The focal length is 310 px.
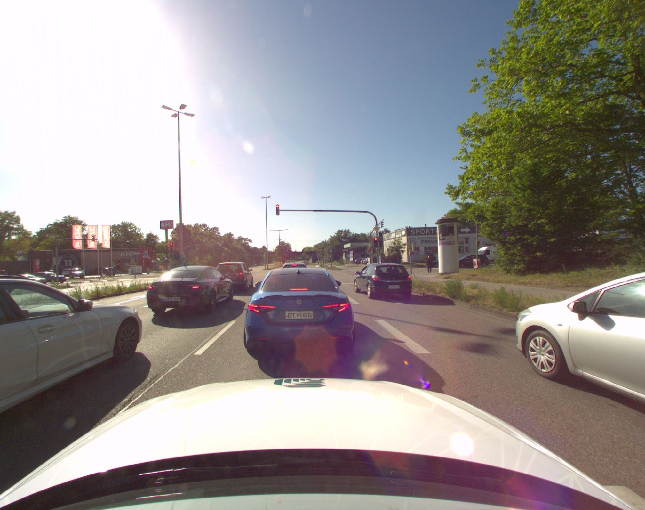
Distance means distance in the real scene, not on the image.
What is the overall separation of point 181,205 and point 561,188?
2446 cm

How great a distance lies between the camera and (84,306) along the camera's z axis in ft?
12.1

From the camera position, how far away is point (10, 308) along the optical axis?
9.07 feet

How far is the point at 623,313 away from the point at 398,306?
7382 mm

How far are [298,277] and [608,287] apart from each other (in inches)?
147

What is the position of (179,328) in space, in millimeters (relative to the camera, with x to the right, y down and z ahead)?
(-3442, 1736, 7102)

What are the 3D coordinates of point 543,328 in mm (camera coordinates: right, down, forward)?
(2973, 989, 4507)

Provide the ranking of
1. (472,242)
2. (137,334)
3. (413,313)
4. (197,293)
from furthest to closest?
1. (472,242)
2. (413,313)
3. (197,293)
4. (137,334)

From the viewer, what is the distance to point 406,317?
852 cm

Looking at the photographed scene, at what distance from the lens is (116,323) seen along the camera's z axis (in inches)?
172

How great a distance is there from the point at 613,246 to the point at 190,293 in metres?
14.8

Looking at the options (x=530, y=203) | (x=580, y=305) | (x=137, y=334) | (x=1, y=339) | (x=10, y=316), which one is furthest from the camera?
(x=530, y=203)

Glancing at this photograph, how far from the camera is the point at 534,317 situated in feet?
14.6

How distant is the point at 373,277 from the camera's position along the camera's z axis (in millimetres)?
12591

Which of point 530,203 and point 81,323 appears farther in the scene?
point 530,203

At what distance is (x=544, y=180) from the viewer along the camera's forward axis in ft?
48.5

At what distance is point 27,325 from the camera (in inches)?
114

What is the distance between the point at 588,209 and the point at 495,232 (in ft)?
11.7

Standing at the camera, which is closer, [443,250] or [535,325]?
[535,325]

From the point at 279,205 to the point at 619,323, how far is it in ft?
73.3

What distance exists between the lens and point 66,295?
3618mm

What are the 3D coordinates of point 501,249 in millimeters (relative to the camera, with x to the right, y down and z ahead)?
(9077, -279, 16864)

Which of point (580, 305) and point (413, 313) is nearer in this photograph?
point (580, 305)
